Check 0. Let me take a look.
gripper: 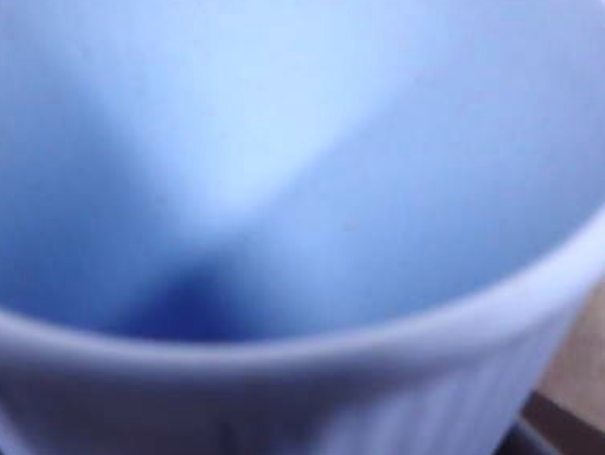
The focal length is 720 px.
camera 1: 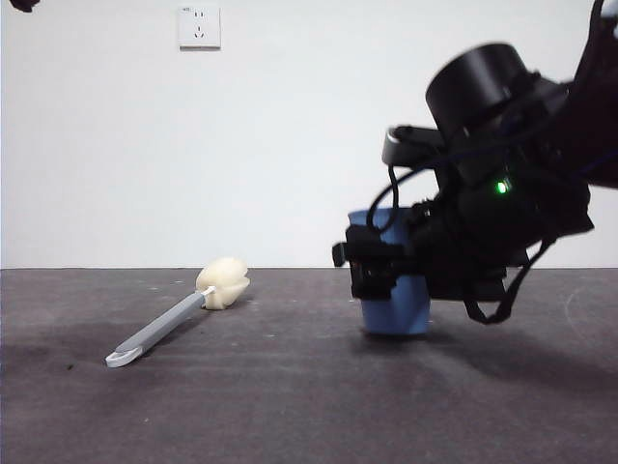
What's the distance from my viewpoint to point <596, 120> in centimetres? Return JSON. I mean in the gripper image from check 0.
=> {"estimate_cm": 7.7}
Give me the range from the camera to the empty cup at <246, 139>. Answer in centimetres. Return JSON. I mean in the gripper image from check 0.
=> {"estimate_cm": 11.9}
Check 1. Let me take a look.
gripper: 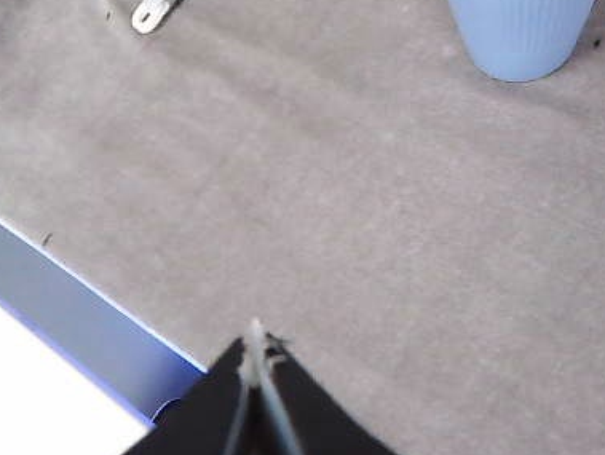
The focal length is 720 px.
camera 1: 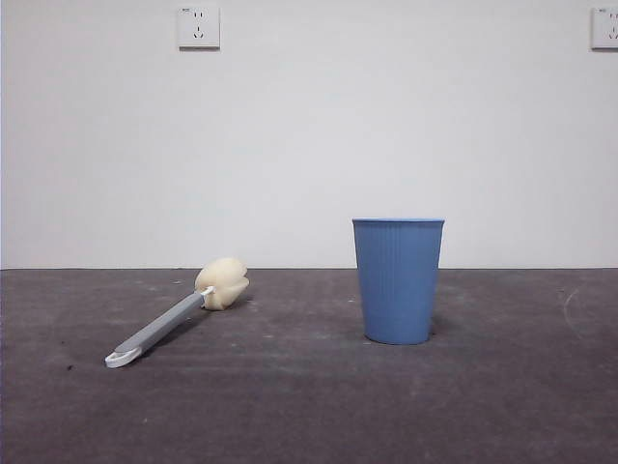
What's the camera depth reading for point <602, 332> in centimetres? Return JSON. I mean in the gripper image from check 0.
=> {"estimate_cm": 19.0}
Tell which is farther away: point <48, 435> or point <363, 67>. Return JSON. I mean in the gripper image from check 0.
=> {"estimate": "point <363, 67>"}
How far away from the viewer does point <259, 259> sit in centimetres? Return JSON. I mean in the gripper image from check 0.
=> {"estimate_cm": 13.3}
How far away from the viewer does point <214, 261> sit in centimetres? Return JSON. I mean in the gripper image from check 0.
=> {"estimate_cm": 13.2}
